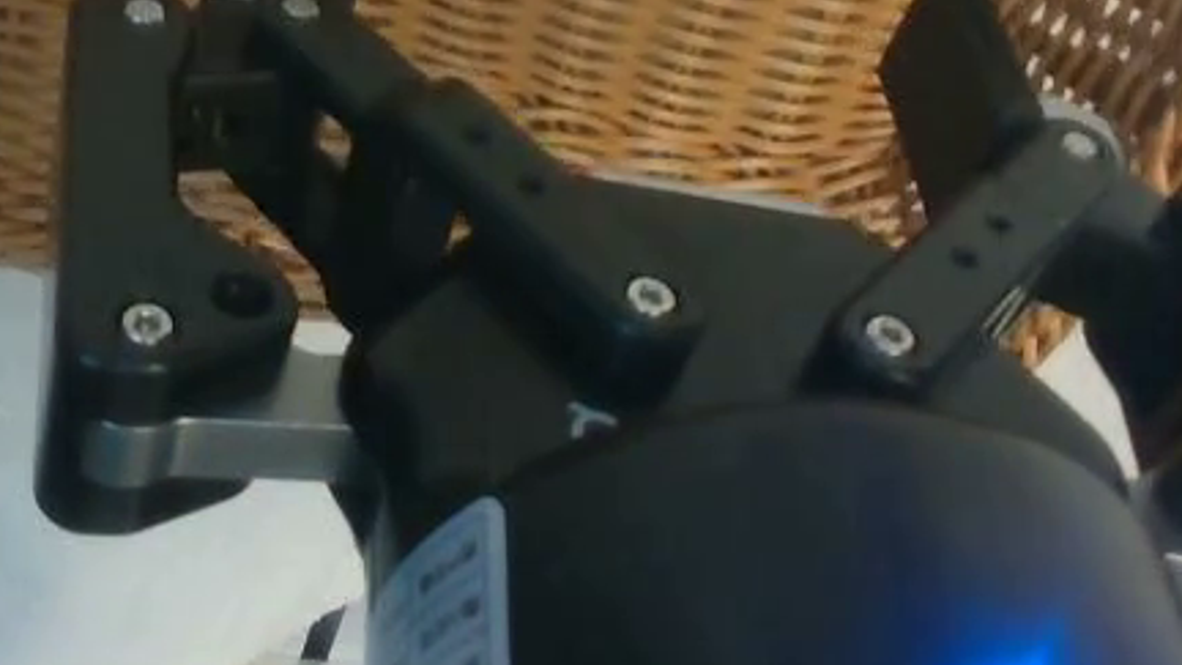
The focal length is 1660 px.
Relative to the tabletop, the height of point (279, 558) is 0 mm.
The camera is 309 mm above the tabletop.
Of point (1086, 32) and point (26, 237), point (26, 237) is higher.
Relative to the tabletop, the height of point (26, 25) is 18 mm.
